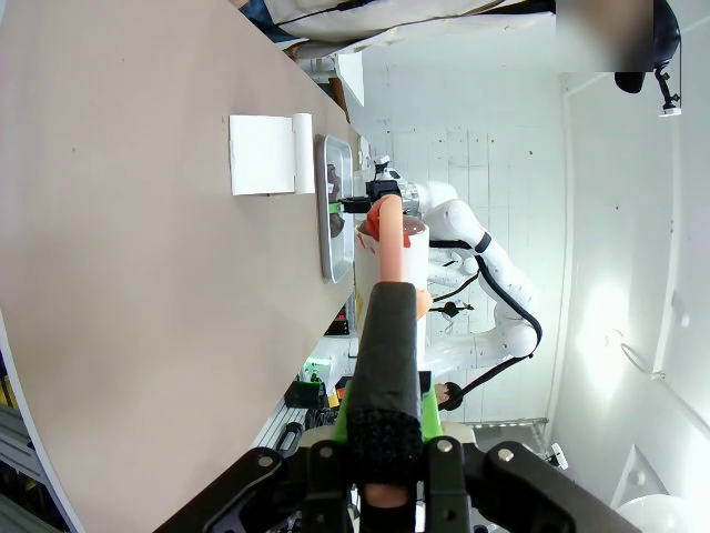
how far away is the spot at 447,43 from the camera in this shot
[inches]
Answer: It's about 119.8 inches away.
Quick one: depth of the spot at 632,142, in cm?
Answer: The camera is 218.8 centimeters from the spot at 632,142.
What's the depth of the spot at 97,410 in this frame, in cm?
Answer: Close to 24.4 centimeters.
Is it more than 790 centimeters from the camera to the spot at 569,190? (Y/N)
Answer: N
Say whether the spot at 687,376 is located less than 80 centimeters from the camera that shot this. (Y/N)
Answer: N
